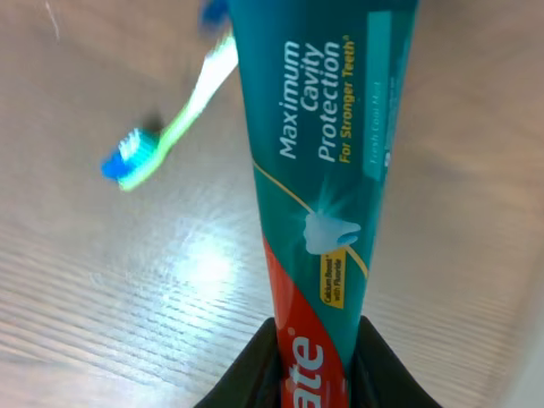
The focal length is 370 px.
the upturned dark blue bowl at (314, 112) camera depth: no upturned dark blue bowl in this image
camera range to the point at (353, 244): 6 centimeters
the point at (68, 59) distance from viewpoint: 19 centimeters
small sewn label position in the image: not visible
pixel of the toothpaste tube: (317, 170)
